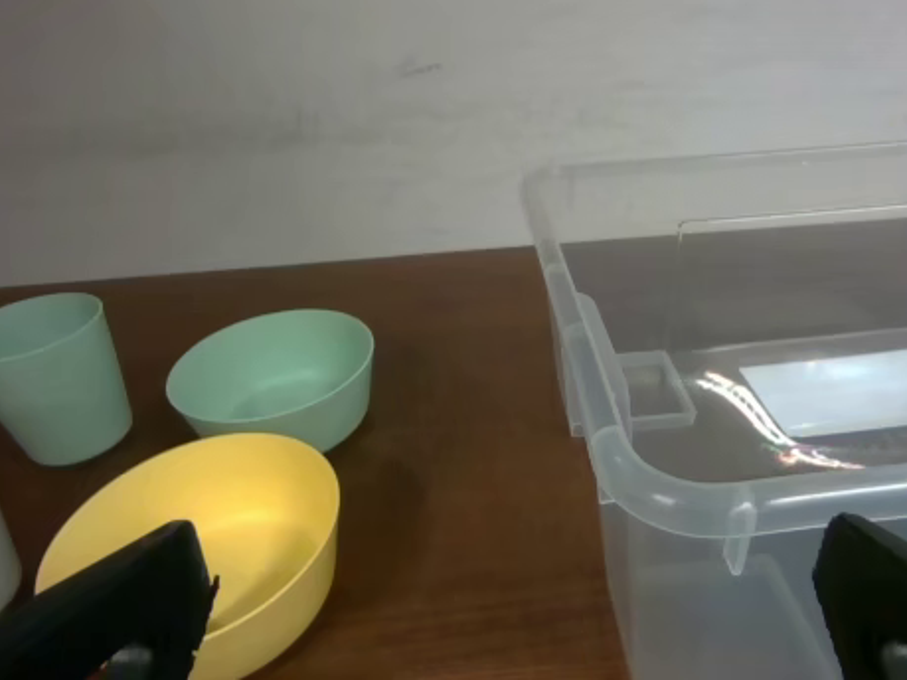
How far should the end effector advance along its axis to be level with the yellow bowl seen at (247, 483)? For the fingertips to be even with the yellow bowl seen at (247, 483), the arm must advance 17.9 centimetres.
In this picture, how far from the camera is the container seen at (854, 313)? The distance between the lens and the container seen at (854, 313) is 43.6 centimetres.
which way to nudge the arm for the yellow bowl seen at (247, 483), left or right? Aligning the TCP with the yellow bowl seen at (247, 483) requires a shift to the left.
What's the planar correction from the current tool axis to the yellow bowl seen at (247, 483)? The sideways and vertical offset from the gripper's axis to the yellow bowl seen at (247, 483) is 13.5 centimetres to the left and 13.7 centimetres down.
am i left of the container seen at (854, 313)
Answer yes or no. yes
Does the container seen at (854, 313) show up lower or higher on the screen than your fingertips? In the image, the container seen at (854, 313) appears higher than the fingertips.
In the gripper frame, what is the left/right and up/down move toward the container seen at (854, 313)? Aligning the claw with the container seen at (854, 313) in the gripper frame takes 22.8 centimetres to the right and 11.2 centimetres down.
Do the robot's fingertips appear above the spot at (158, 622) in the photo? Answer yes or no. Yes.
